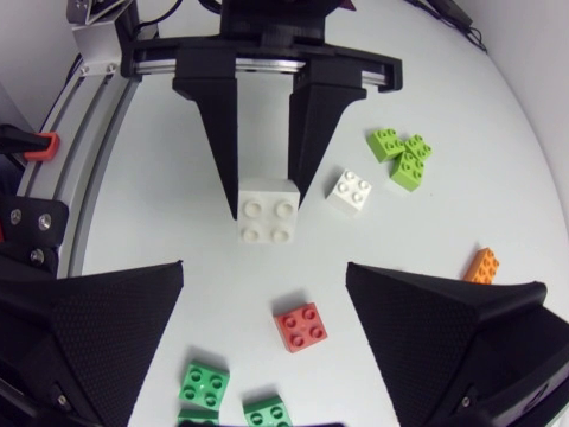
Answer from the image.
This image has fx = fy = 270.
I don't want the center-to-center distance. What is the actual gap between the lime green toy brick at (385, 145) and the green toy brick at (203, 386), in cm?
25 centimeters
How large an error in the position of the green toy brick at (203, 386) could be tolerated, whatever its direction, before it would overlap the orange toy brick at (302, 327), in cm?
5 centimeters
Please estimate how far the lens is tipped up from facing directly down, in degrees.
24 degrees
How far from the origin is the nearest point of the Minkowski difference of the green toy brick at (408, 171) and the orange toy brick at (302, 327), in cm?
16 centimeters
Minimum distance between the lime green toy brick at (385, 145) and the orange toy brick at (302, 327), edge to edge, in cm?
17 centimeters
